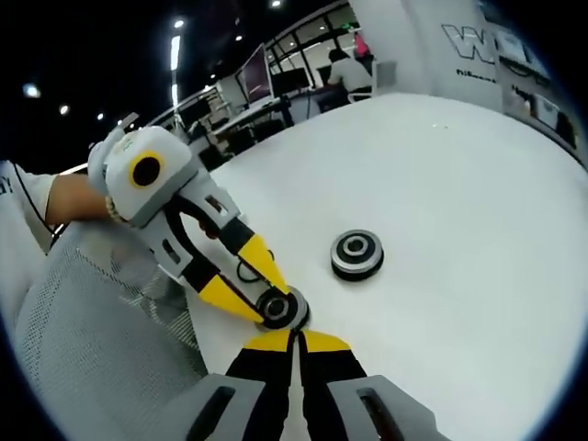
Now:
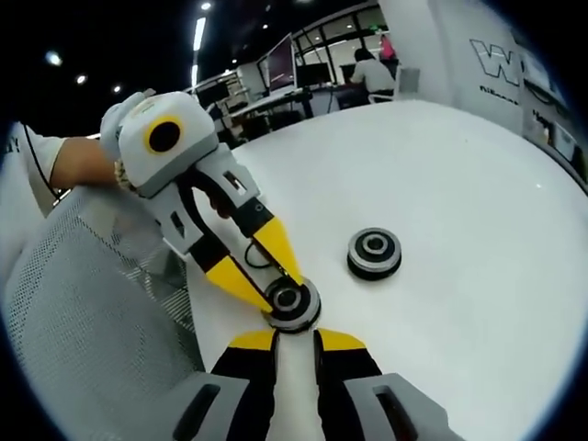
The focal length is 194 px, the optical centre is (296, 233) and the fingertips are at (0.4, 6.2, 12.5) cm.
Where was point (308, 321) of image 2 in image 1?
[296, 326]
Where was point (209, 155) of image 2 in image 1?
[190, 182]
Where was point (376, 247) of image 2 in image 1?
[356, 249]
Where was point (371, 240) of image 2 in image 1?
[351, 242]
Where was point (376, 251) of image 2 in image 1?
[357, 252]
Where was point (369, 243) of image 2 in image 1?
[350, 246]
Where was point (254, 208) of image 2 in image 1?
[237, 227]
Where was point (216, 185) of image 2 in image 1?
[199, 209]
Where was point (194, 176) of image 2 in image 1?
[179, 203]
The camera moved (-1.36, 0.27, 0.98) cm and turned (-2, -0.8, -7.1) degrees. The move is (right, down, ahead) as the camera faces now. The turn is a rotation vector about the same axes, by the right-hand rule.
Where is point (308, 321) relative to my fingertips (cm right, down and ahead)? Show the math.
Same point in image 1: (296, 326)
Lens distortion: too large to triangulate
Estimated depth: about 11.6 cm
Right of the camera: about 0.8 cm
Down from the camera: about 5.7 cm
Offset = (right, down, depth) - fingertips = (0.8, 5.7, 11.6) - (0.4, 6.2, 12.5) = (0.4, -0.5, -0.9) cm
Would the fingertips close on that exact spot? yes
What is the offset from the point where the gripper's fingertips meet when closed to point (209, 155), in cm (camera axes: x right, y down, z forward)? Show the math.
Same point in image 1: (190, 182)
Lens distortion: too large to triangulate
Estimated depth: about 13.1 cm
Right of the camera: about -6.8 cm
Down from the camera: about -6.0 cm
Offset = (right, down, depth) - fingertips = (-6.8, -6.0, 13.1) - (0.4, 6.2, 12.5) = (-7.2, -12.2, 0.6) cm
Would the fingertips close on that exact spot? no
